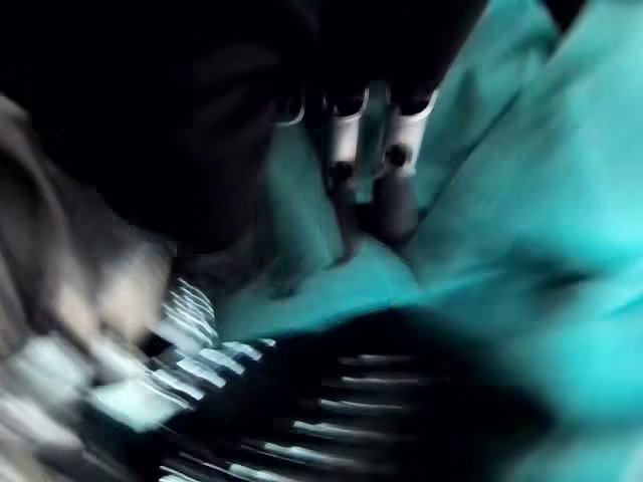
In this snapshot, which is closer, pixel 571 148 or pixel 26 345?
pixel 571 148

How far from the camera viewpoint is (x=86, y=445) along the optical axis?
13.3cm

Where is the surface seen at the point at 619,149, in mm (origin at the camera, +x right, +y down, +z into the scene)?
(81, -27, 81)

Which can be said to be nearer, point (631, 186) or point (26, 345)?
point (631, 186)

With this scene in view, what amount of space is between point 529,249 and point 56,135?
0.12 m

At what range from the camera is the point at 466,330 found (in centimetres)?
9.6

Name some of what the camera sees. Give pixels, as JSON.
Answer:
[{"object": "striped cloth", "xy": [211, 363]}, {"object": "teal cloth", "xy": [542, 201]}]

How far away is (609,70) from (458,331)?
0.265 ft

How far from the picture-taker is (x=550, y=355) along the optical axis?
3.33 inches

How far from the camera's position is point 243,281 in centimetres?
10.0

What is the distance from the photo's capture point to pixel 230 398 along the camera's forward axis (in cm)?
10.3

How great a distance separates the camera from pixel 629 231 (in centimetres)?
8.2

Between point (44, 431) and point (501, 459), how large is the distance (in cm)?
16.0

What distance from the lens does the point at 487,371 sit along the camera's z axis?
88 millimetres

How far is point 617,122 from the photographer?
3.22 inches

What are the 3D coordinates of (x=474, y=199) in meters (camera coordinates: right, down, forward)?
(0.050, -0.016, 0.094)

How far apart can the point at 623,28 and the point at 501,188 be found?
56 mm
